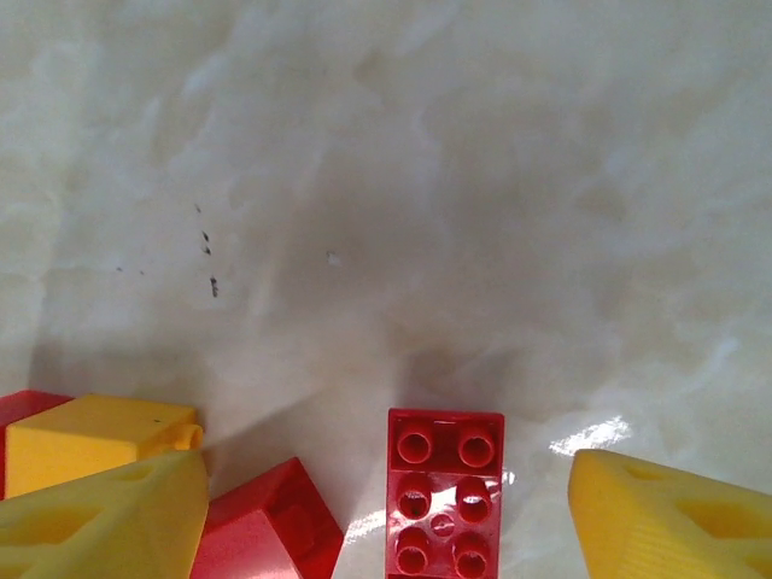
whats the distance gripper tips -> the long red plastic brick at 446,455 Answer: The long red plastic brick at 446,455 is 1.6 in away.
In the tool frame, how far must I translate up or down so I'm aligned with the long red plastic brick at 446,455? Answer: The up/down offset of the long red plastic brick at 446,455 from the tool axis, in the gripper's own frame, is 0.9 in down.
